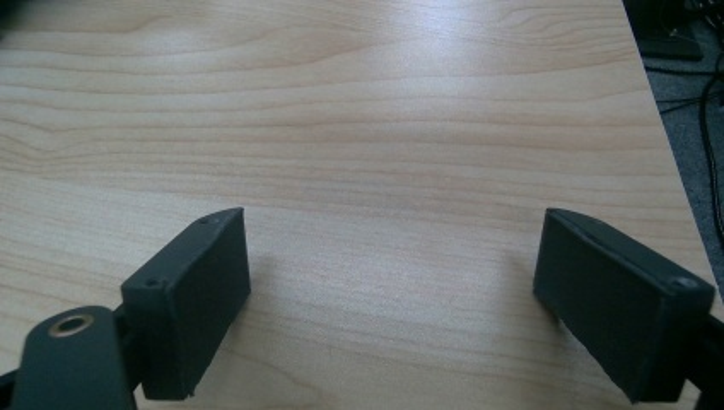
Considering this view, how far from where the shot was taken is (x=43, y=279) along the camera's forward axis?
103 mm

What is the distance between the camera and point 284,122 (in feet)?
0.427

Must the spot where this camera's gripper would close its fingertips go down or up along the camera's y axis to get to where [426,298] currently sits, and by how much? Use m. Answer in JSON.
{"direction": "down", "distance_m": 0.019}

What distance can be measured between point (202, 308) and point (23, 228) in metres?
0.086

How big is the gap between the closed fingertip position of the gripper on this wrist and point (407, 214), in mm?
6

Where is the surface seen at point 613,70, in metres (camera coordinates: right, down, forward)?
(0.098, -0.052, 0.143)

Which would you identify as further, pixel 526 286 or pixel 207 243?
pixel 526 286

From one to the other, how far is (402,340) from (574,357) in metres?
0.044

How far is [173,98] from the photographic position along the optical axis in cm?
13.6

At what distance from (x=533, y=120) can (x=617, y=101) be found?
3.4 centimetres

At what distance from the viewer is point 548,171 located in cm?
12.1

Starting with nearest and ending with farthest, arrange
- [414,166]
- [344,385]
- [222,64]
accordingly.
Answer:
[344,385] < [414,166] < [222,64]

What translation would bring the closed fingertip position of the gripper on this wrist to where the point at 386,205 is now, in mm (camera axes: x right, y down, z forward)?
(-1, -6, 1)

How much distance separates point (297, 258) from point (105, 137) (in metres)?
0.083

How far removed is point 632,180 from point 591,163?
1.3 cm

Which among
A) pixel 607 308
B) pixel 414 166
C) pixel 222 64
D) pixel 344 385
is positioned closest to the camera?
pixel 607 308

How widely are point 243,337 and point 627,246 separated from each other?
89mm

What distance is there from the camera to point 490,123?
13.1 centimetres

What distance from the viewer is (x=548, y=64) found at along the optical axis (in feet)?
0.476

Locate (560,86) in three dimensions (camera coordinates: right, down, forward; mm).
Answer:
(75, -45, 139)

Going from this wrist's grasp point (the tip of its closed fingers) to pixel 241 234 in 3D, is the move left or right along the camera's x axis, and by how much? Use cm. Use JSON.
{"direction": "left", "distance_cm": 3.6}

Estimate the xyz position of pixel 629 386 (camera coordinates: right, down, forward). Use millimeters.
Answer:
(46, 32, 64)

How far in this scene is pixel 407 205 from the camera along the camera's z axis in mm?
113

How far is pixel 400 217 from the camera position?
111mm

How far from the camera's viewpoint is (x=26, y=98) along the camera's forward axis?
136mm

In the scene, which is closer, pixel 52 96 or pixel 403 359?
pixel 403 359

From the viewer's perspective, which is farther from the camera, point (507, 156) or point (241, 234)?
point (507, 156)
